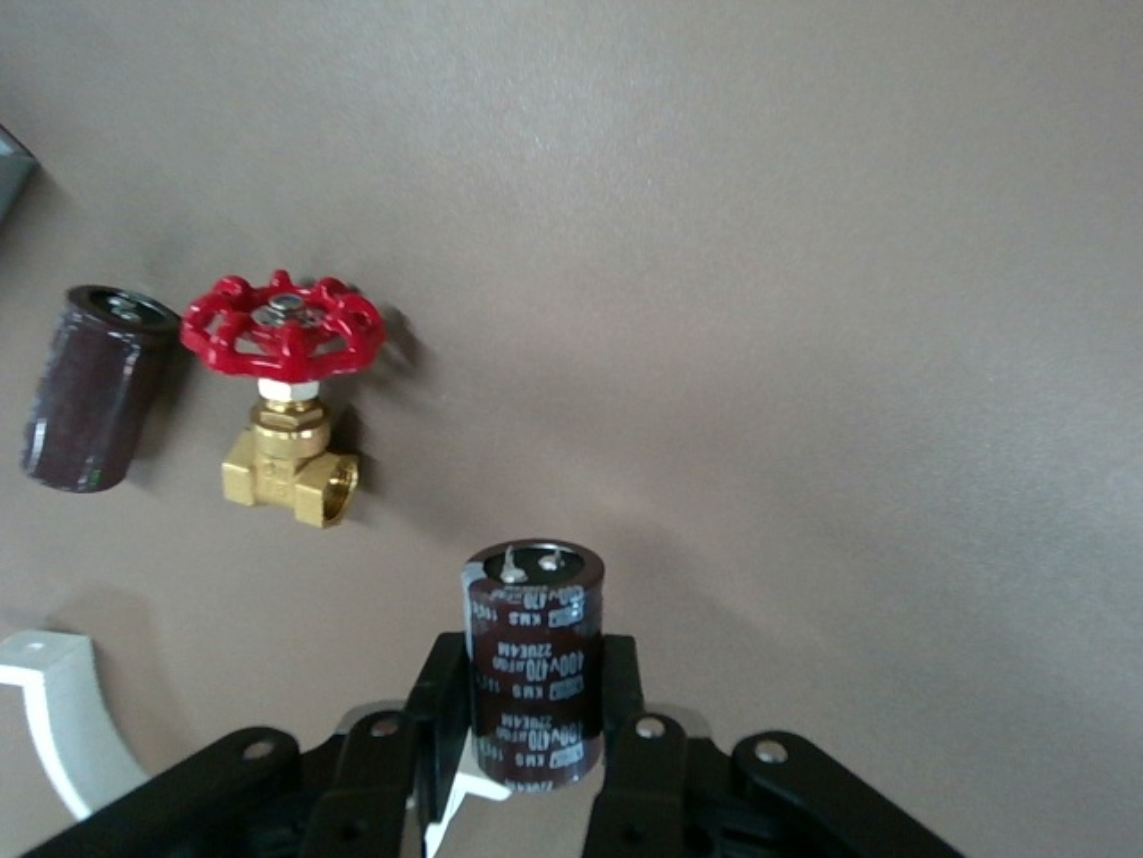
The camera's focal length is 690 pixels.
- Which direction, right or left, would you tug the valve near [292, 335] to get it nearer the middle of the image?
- Right
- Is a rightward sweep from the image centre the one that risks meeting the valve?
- No
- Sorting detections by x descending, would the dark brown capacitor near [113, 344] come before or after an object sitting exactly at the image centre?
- After
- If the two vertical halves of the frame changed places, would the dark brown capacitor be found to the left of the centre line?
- No
